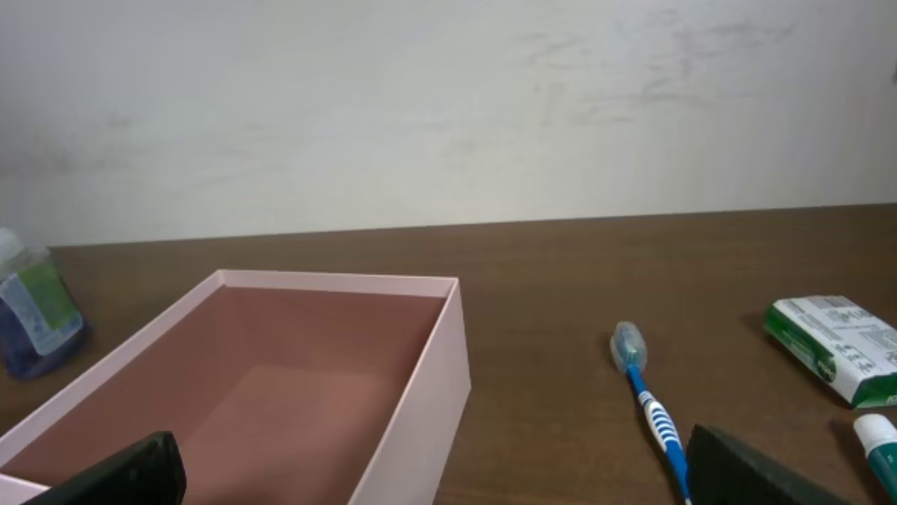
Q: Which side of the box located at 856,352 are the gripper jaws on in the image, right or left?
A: left
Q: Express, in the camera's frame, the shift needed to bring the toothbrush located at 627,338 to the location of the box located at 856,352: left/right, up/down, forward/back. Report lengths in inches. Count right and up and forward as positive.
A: +5, +0, -2
